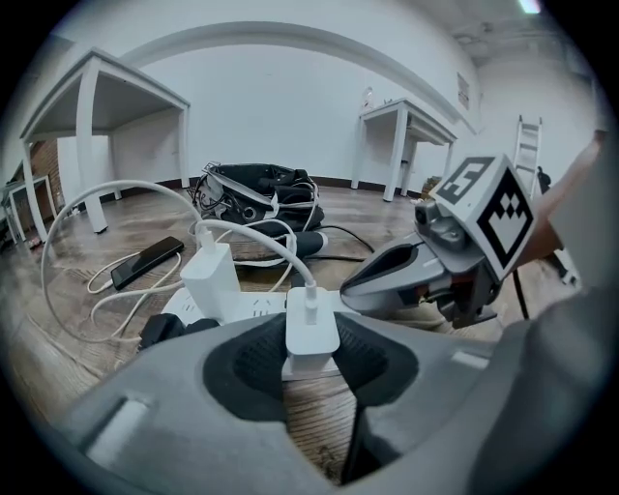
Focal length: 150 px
Input: which one is more distant point [352, 366] or point [348, 127]
Reply in plain English.
Output: It's point [348, 127].
Input: Estimate how far from the lens point [404, 288] is. Reply in plain English.
Output: Point [404, 288] sits about 108 millimeters away.
Input: Give me the range from the camera to point [404, 191]. Reply in plain English.
Output: Approximately 1631 millimeters.
Input: What depth would a depth sensor at the camera report for point [331, 127]? Reply in plain English.
Output: 1142 millimeters from the camera.
Input: Which is the far one, point [219, 285] or point [349, 192]? Reply in plain English.
Output: The more distant is point [349, 192].
